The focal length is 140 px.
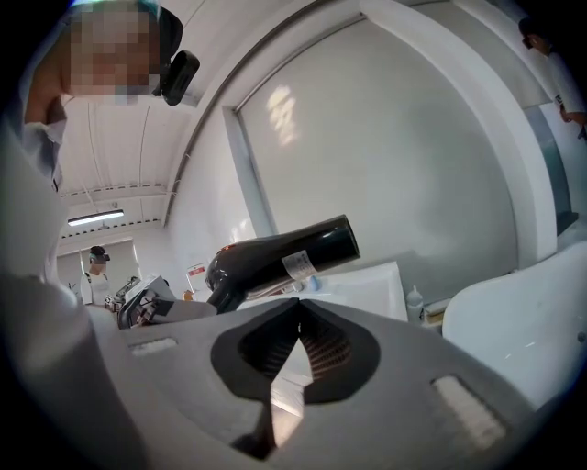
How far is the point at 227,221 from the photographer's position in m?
1.238

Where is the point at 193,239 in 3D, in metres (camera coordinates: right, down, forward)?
(-1.639, 0.110, 1.951)

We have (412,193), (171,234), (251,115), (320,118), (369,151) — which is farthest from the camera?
(171,234)

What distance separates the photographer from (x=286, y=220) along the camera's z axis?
3.436 feet

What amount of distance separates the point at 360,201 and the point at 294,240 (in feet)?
2.419

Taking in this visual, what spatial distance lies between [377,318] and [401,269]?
2.702 ft

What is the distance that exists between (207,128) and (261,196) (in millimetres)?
1261

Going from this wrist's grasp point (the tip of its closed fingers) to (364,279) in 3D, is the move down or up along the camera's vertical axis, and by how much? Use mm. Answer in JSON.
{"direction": "down", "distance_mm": 171}

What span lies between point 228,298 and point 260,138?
1.324 m

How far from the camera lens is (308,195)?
91.9cm

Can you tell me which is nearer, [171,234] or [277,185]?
[277,185]

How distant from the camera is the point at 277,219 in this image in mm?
1093

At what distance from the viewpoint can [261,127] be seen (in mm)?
1055

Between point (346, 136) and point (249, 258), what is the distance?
91.2cm

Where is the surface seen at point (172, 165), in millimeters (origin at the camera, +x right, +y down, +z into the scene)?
(-2032, -1105, 1723)

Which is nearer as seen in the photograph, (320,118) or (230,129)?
(320,118)

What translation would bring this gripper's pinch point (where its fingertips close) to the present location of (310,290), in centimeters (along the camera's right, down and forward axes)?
(8.9, 26.7, 62.1)

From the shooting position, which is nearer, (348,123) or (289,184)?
(348,123)

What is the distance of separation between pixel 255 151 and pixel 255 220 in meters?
0.652

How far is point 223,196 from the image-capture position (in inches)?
48.28

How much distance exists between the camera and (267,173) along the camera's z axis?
108.8 cm

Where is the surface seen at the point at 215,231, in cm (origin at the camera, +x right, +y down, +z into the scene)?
(-91.1, -0.6, 144.5)

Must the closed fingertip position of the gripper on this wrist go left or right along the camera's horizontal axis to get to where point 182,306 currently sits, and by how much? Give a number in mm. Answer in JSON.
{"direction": "left", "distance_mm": 111}

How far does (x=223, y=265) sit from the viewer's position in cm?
16.0

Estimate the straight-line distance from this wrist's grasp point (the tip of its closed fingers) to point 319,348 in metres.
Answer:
0.045

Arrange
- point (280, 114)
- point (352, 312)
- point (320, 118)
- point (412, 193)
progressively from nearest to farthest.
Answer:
point (352, 312), point (412, 193), point (320, 118), point (280, 114)

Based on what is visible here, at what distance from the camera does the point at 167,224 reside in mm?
3468
